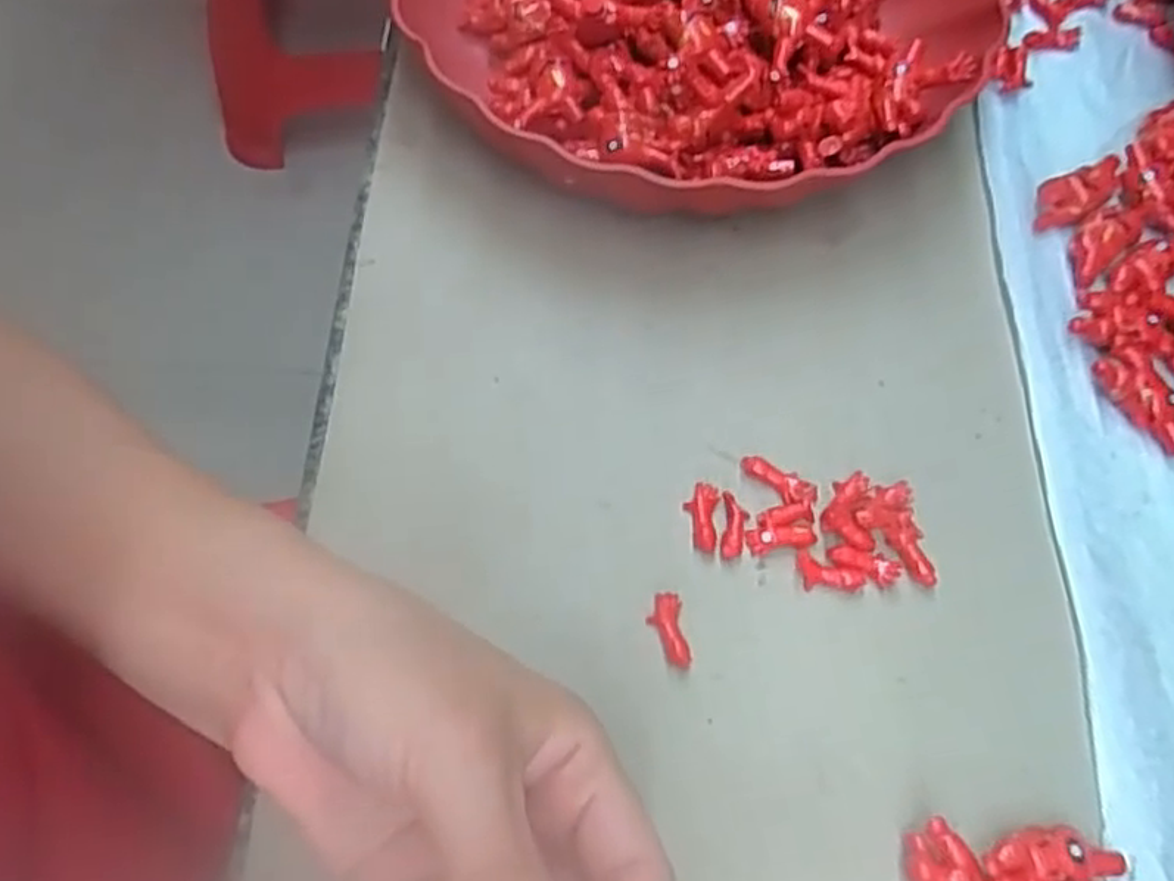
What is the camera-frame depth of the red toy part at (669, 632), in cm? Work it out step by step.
Opposite edges: (661, 592), (677, 671)
Real size parallel to the image plane ≈ 2.6 cm
Size in the image = sqrt((677 - 661)^2 + (671 - 592)^2) = 81 px
Focal length ≈ 980 px
Distance from the camera = focal length * real size / size in the image = 980 * 2.6 / 81 = 31.5 cm
